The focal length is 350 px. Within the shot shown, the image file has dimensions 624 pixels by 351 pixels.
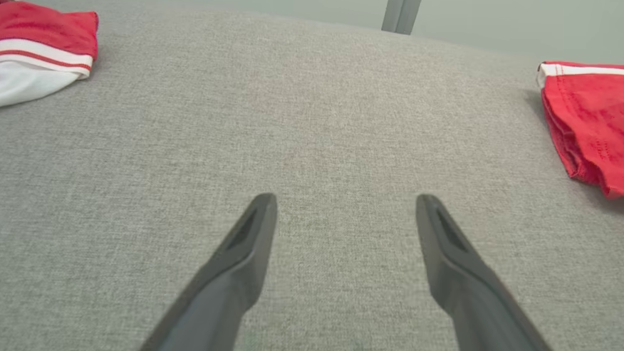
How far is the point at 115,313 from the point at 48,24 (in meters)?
0.207

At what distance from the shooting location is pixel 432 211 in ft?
0.304

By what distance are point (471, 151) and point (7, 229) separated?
270 millimetres

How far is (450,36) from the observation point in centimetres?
76.8

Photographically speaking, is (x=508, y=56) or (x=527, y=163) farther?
(x=508, y=56)

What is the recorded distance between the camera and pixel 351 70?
0.308m

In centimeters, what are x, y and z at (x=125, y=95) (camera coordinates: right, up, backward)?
(-12.5, 5.4, -24.1)

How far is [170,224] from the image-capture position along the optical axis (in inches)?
6.89

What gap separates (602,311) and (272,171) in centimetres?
19.7

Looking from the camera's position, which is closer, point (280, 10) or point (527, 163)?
point (527, 163)

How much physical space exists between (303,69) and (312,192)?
139 millimetres

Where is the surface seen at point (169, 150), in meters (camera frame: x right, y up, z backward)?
(-0.083, 0.015, -0.208)

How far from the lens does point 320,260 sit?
0.171 metres

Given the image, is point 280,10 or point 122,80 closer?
point 122,80

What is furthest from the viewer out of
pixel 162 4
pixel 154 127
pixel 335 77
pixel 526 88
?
pixel 162 4

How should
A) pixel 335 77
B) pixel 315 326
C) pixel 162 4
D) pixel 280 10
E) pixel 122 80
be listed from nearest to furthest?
1. pixel 315 326
2. pixel 122 80
3. pixel 335 77
4. pixel 162 4
5. pixel 280 10

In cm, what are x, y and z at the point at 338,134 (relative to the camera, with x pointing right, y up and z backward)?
(1.8, 2.8, -23.6)

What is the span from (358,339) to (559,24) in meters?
0.905

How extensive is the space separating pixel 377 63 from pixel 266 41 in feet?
0.350

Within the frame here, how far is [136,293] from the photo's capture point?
15.2 cm

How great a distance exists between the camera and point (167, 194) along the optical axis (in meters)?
0.187

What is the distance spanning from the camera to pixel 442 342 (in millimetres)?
152

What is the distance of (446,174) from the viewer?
22.1cm
